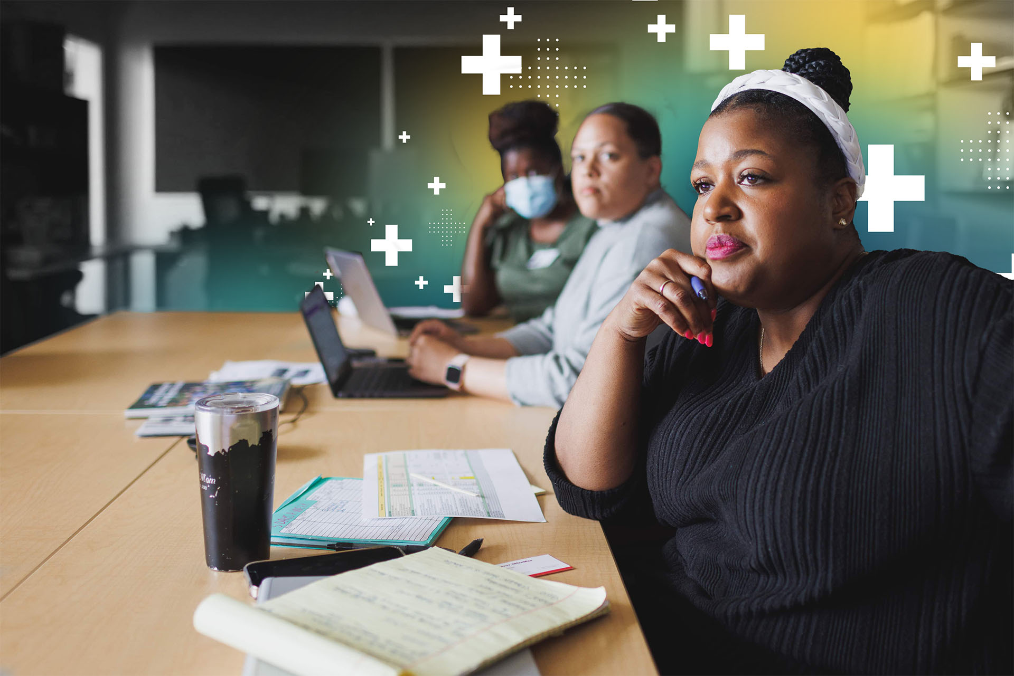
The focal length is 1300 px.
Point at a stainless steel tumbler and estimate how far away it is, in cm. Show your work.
Pixel: (236, 475)
Endpoints: (234, 569), (238, 392)
Apparent span = √((238 − 234)² + (569 − 392)²) = 177 px
Real span ≈ 16.9 cm
Depth = focal length × real span / apparent span = 1300 × 16.9 / 177 = 124.1 cm
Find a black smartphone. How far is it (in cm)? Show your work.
Pixel: (317, 564)
Endpoints: (243, 574), (404, 552)
Apparent span = √((404 − 243)² + (574 − 552)²) = 162 px
Real span ≈ 15.3 cm
Depth = focal length × real span / apparent span = 1300 × 15.3 / 162 = 122.8 cm
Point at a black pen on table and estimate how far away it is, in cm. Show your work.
Pixel: (413, 548)
Endpoints: (326, 545), (481, 545)
Apparent span = 481 − 326 = 155 px
Real span ≈ 15.6 cm
Depth = focal length × real span / apparent span = 1300 × 15.6 / 155 = 130.8 cm
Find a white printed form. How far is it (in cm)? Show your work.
Pixel: (448, 470)
Endpoints: (363, 481), (529, 488)
Apparent span = √((529 − 363)² + (488 − 481)²) = 166 px
Real span ≈ 19.3 cm
Depth = focal length × real span / apparent span = 1300 × 19.3 / 166 = 151.1 cm
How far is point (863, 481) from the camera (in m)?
1.21
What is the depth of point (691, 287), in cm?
138.8
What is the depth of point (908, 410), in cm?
121.5
